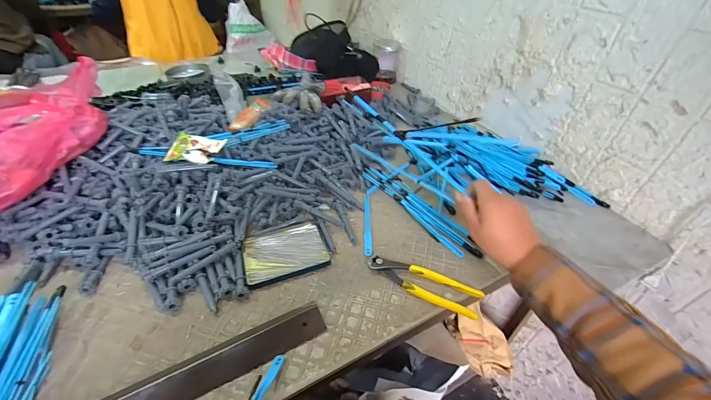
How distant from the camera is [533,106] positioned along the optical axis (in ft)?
2.149

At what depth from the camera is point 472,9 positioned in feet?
2.336

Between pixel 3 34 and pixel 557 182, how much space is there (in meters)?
2.198

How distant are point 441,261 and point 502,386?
2.642ft

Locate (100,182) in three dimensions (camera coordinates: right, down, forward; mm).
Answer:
(-451, -31, 550)

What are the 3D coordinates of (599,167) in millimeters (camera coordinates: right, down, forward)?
(454, -60, 579)

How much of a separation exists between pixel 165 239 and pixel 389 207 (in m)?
0.377

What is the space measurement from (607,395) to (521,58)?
0.605 m

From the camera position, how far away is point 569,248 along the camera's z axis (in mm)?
517

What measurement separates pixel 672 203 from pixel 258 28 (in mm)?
2055

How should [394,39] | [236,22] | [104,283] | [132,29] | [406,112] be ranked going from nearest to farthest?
[104,283]
[406,112]
[394,39]
[132,29]
[236,22]

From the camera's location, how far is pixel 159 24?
156.5cm

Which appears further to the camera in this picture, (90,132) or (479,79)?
(479,79)

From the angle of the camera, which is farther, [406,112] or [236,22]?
[236,22]

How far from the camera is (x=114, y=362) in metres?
0.378

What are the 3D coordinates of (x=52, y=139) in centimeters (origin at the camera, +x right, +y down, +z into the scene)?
(-49.7, -9.9, 50.9)

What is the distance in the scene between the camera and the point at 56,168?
52.0 centimetres

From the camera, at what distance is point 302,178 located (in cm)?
61.4

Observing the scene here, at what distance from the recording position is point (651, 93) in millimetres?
484

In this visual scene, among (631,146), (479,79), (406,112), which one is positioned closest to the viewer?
(631,146)

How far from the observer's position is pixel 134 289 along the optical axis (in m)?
0.451

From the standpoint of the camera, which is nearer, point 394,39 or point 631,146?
point 631,146

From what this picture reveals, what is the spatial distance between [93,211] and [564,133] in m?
0.870
